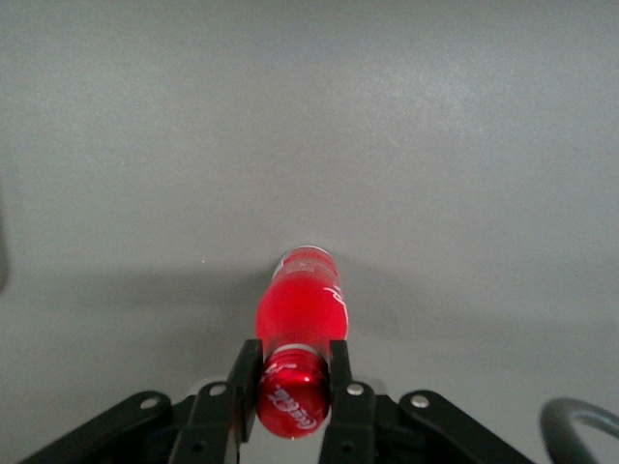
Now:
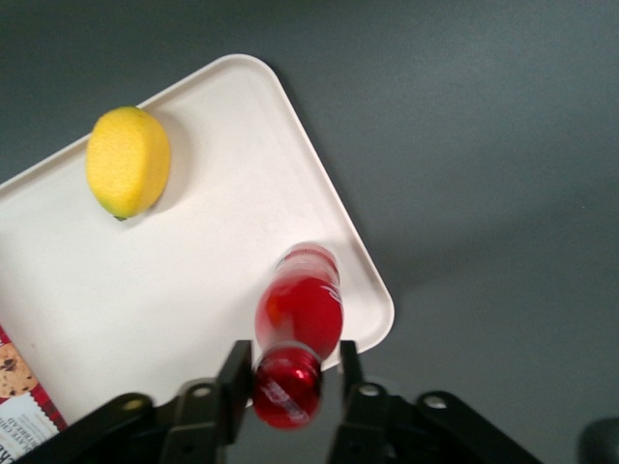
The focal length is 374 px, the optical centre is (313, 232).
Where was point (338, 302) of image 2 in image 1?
moved
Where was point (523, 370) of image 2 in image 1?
[93, 395]
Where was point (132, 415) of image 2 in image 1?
on the gripper
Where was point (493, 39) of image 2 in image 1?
[163, 70]
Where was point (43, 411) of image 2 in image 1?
out of view
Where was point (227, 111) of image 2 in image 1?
out of view
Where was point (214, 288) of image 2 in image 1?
out of view
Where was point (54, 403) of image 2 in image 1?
out of view
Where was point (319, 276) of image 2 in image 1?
moved
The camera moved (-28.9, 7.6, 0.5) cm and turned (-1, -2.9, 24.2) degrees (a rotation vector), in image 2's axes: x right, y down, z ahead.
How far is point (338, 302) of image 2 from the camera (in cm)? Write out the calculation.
Same point in image 1: it moved, so can't triangulate
Estimated depth ≈ 19.4 cm
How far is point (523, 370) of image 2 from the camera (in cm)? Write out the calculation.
Same point in image 1: (93, 395)
Lens distortion: small
With the camera's turn undone = (93, 395) rotated by (1, 2.9, -24.2) degrees = (200, 453)
Disparity in x = 200 - 523 = -323 px
Pixels from centre = 200 - 313 = -113 px
Depth = (focal length * move right - pixels from centre * move ahead) / disparity = (374 * (-28.9) - (-113) * 0.5) / (-323) = (-10808.6 - (-56.5)) / (-323) = -10752.1 / (-323) = 33.3 cm
